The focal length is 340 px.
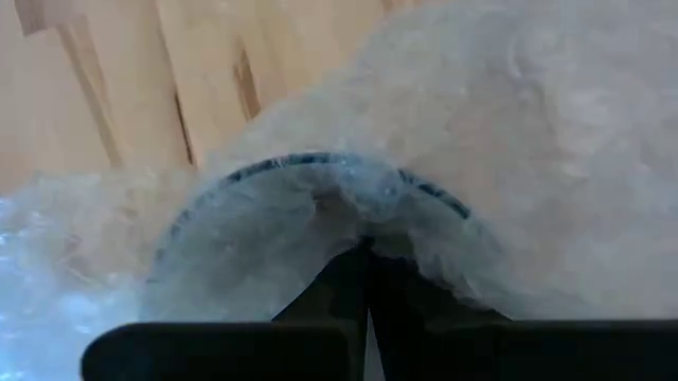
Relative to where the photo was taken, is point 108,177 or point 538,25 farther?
point 108,177

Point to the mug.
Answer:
(307, 238)

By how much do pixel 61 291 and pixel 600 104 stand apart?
295 millimetres

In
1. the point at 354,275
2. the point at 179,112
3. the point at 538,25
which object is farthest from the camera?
the point at 179,112

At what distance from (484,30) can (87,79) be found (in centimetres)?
20.3

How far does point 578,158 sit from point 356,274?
0.121m

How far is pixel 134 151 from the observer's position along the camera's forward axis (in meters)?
0.184

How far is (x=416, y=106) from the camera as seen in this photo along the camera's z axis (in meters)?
0.153

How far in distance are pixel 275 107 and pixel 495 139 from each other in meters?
0.102

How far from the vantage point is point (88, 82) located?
184 millimetres

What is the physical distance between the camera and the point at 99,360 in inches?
1.36

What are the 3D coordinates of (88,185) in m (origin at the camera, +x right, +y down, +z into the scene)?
(-0.140, -0.004, 0.192)

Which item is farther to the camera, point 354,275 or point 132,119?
point 132,119

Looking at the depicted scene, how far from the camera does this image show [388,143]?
152 millimetres

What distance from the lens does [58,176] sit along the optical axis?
19.4 centimetres

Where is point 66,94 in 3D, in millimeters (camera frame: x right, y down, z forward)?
(-149, -54, 187)

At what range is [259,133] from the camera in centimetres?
16.9

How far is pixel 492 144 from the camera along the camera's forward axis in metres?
0.149
